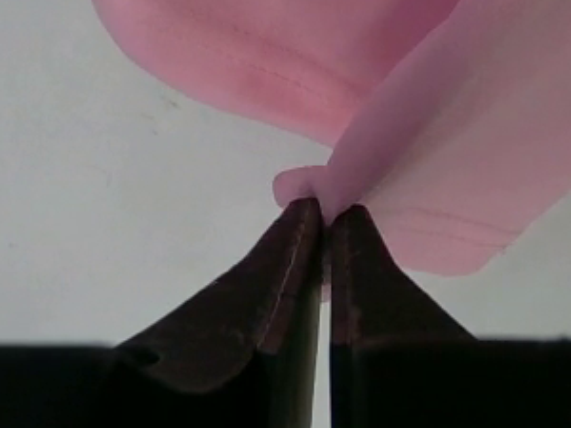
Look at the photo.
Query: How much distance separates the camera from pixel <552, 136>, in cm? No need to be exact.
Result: 19 centimetres
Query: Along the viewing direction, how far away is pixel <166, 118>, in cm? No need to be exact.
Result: 22 centimetres
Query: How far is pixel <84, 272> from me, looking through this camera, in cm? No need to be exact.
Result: 28 centimetres
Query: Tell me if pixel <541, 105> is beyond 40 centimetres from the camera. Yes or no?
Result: no
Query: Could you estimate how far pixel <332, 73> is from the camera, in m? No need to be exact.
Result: 0.20 metres
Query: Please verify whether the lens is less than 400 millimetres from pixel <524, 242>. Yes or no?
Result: yes
